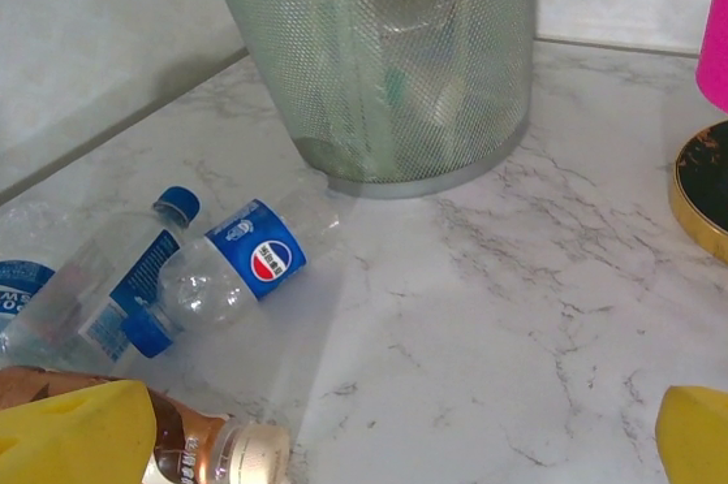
Must the brown bottle at (201,454) go left or right to be in the horizontal centre of the picture?
A. left B. right
Answer: B. right
Considering the location of the brown bottle at (201,454), what displacement along the camera's left/right, up/down and forward/back would the bin at (377,67) need to reach it?
A. right 8 cm, then down 21 cm, then back 9 cm B. right 8 cm, then up 21 cm, then back 9 cm C. left 8 cm, then down 21 cm, then back 9 cm D. left 8 cm, then up 21 cm, then back 9 cm
Answer: C. left 8 cm, then down 21 cm, then back 9 cm
